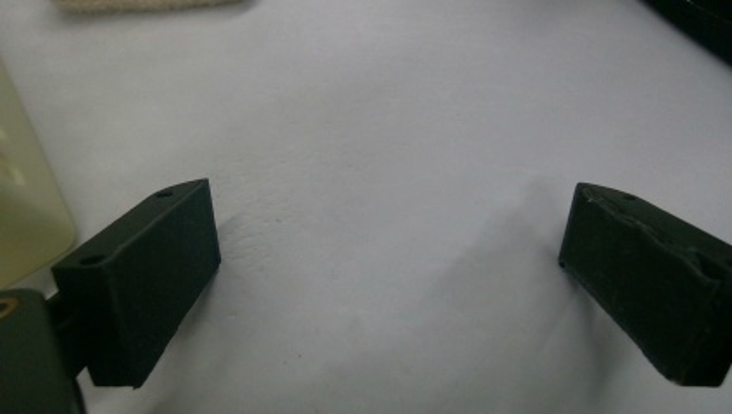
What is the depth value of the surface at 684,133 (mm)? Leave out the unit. 121
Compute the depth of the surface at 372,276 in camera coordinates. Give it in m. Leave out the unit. 0.098
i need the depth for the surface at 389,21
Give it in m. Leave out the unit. 0.137
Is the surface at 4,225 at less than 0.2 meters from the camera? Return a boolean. True
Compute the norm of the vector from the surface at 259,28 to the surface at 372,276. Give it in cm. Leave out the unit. 9.8
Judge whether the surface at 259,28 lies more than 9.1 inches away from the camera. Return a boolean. False
